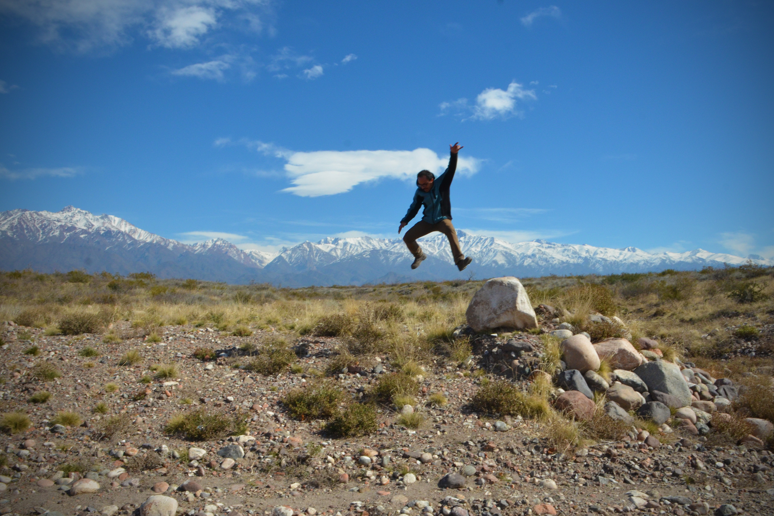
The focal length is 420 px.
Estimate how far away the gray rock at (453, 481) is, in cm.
584.8
